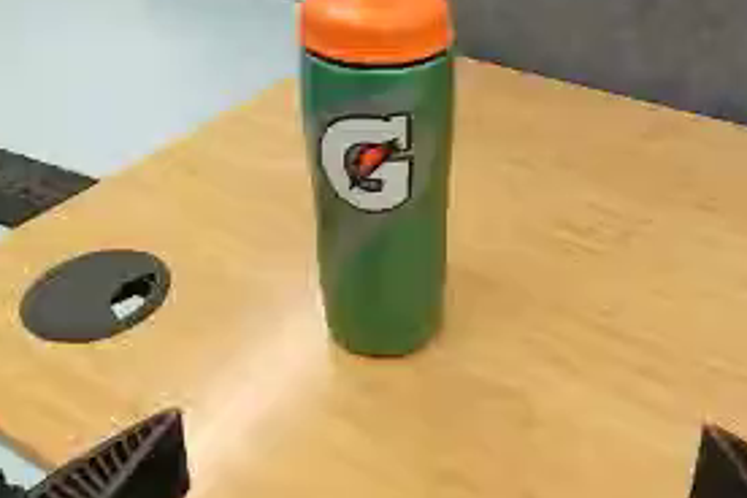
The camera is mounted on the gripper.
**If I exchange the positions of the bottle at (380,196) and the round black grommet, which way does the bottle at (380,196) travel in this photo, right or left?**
left

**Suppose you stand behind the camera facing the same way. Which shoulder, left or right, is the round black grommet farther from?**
right

